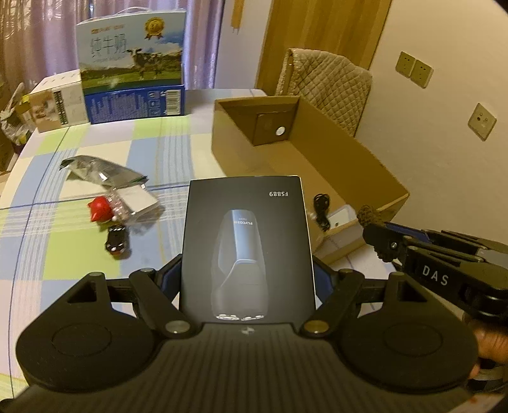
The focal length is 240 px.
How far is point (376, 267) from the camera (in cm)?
37.4
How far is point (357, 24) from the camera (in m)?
0.657
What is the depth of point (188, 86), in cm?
144.9
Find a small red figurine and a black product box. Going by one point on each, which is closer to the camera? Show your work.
Small red figurine: at (101, 213), depth ≈ 33.0 cm
Black product box: at (247, 258), depth ≈ 13.0 cm
Compare the depths: 13.0 < 33.0
Closer to the camera: black product box
